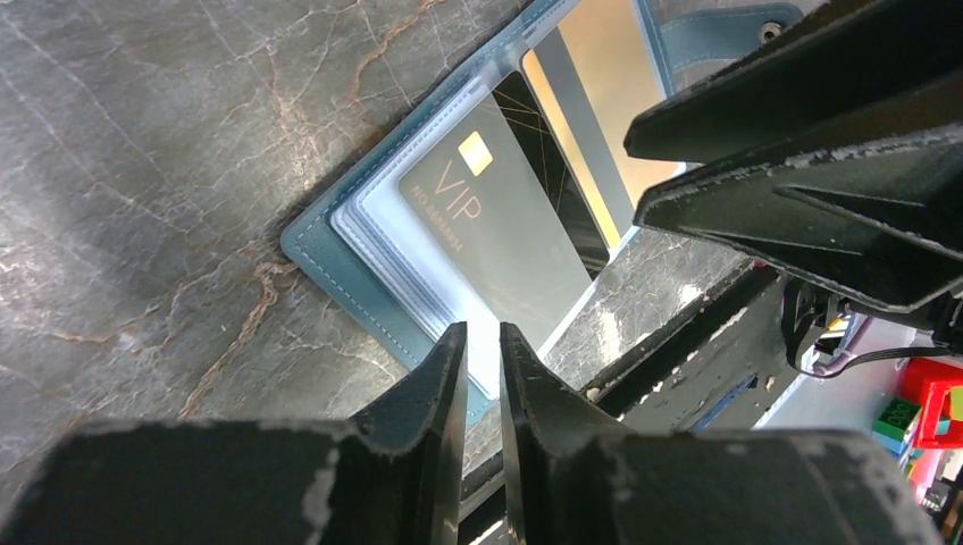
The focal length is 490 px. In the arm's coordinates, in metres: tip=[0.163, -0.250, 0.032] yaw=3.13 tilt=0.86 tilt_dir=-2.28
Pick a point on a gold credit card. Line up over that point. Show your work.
Gold credit card: pixel (589, 73)
Going straight down, the gripper lands at: (441, 313)
Error right in the image: about 0.055 m
Error up in the image: about 0.080 m
Image right, in the arm's axes = (cos(yaw), sin(yaw)) = (cos(3.13), sin(3.13)) = (-1.000, 0.012)
Image up, in the arm's axes = (-sin(yaw), cos(yaw)) = (-0.012, -1.000)
Move = error right * image right + error up * image up = 0.055 * (-1.000, 0.012) + 0.080 * (-0.012, -1.000) = (-0.056, -0.079) m
Goal = tip + move = (0.163, -0.250) + (-0.056, -0.079) = (0.107, -0.329) m
Length of the move = sqrt((-0.056)^2 + (-0.079)^2) = 0.097 m
Lined up already (within 0.02 m)? 0.097 >= 0.02, so no
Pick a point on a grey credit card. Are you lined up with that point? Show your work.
Grey credit card: pixel (472, 192)
Going straight down, the gripper lands at: (441, 313)
Error right in the image: about 0.005 m
Error up in the image: about 0.042 m
Image right, in the arm's axes = (cos(yaw), sin(yaw)) = (cos(3.13), sin(3.13)) = (-1.000, 0.012)
Image up, in the arm's axes = (-sin(yaw), cos(yaw)) = (-0.012, -1.000)
Move = error right * image right + error up * image up = 0.005 * (-1.000, 0.012) + 0.042 * (-0.012, -1.000) = (-0.006, -0.042) m
Goal = tip + move = (0.163, -0.250) + (-0.006, -0.042) = (0.157, -0.292) m
Length of the move = sqrt((-0.006)^2 + (-0.042)^2) = 0.042 m
Lined up (within 0.02 m)? 0.042 >= 0.02, so no
